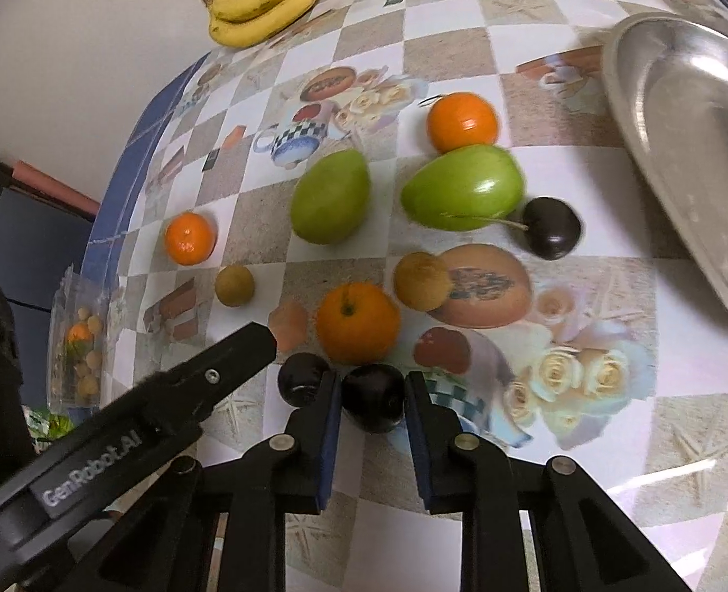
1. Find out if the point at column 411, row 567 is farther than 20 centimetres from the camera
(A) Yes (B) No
B
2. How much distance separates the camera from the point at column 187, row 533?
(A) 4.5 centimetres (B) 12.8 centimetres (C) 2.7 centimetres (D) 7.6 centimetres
A
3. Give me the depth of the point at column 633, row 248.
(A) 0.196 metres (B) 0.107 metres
B
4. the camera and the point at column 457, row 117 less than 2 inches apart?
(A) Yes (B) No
B
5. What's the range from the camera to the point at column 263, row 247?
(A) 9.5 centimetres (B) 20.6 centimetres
B
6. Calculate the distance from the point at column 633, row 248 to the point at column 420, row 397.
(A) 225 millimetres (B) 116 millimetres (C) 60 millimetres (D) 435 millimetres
B
